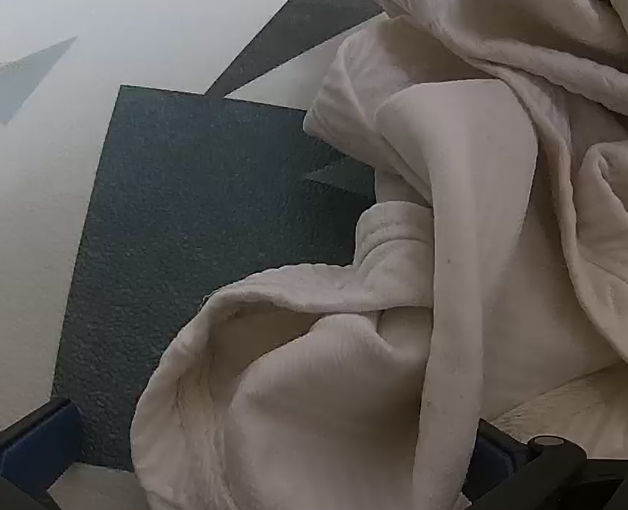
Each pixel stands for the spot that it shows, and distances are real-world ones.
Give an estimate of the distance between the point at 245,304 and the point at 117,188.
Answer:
Estimated: 3.3in.
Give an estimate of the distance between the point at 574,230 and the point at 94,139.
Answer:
Estimated: 6.9in.
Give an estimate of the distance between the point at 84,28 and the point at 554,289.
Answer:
Estimated: 9.1in.
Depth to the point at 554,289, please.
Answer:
It's 6.1in away.
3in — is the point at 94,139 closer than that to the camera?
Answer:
no
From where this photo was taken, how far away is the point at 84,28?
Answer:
That's 9.1in.
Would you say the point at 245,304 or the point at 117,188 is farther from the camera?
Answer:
Looks like the point at 117,188.
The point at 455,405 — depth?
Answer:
Roughly 4.4in.
